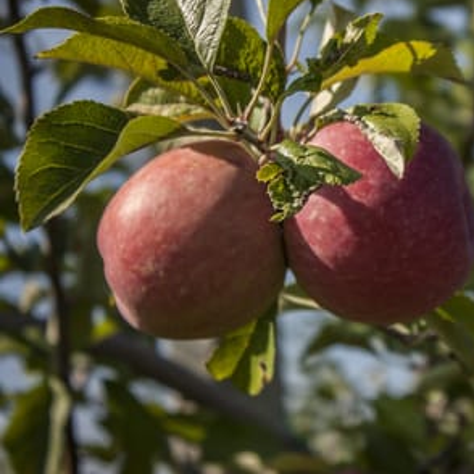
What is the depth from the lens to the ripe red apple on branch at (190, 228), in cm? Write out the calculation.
Opposite edges: (191, 143), (190, 339)
True size across the line of sight ≈ 7.0 cm
Size in the image = √((191 − 190)² + (339 − 143)²) = 196 px
Focal length ≈ 2370 px
Distance from the camera = focal length × true size ÷ size in the image = 2370 × 7.0 ÷ 196 = 84.6 cm
